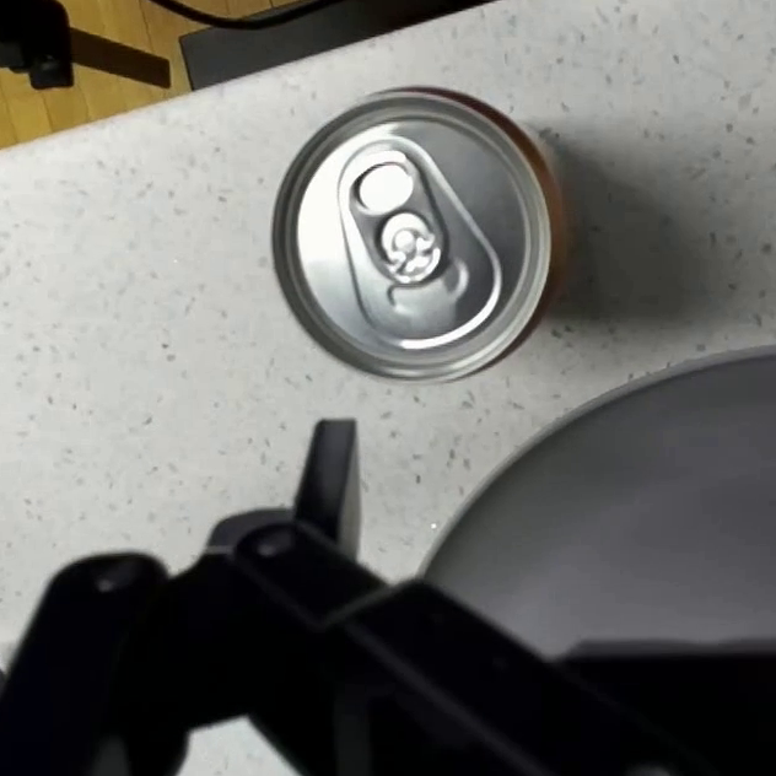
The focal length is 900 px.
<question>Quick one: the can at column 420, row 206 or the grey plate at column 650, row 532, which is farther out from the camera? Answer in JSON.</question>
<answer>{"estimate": "grey plate"}</answer>
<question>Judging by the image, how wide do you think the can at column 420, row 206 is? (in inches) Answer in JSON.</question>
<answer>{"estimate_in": 2}</answer>
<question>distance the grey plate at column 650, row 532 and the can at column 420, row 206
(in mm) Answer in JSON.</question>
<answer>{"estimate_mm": 149}</answer>
